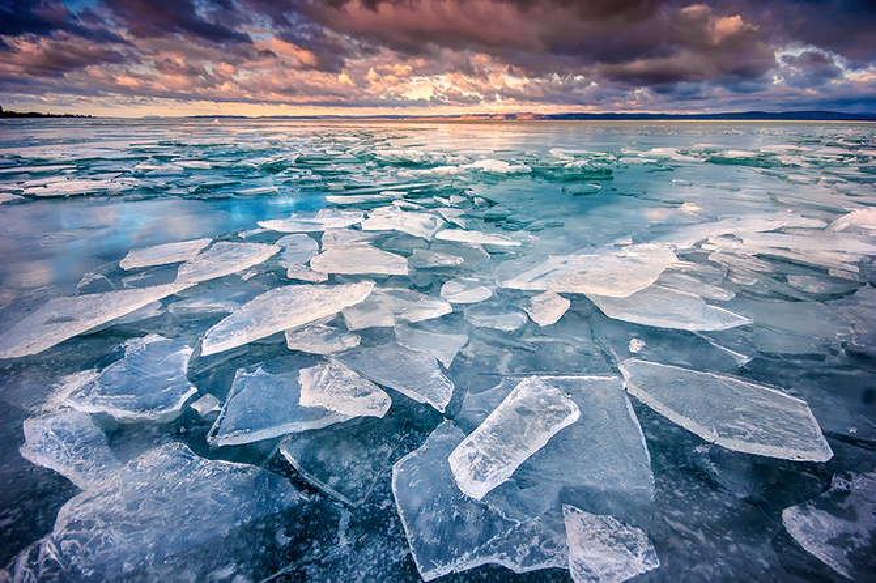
From the lens, the white ice chunk @ column 728, row 411 is about 1.03 m away.
